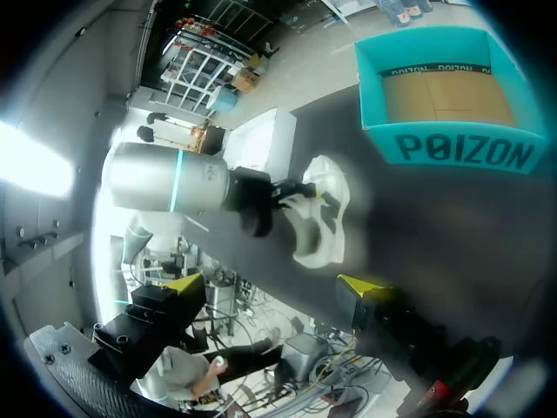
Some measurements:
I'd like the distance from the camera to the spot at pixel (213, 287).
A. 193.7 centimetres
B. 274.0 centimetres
A

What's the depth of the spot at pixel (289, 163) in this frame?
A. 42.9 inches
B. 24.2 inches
B

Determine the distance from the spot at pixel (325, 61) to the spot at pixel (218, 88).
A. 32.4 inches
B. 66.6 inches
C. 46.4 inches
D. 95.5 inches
D

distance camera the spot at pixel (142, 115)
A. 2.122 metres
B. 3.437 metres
B

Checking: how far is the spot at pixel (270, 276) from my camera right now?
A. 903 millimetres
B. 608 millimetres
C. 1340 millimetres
B

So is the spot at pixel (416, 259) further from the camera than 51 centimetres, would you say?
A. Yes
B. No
B

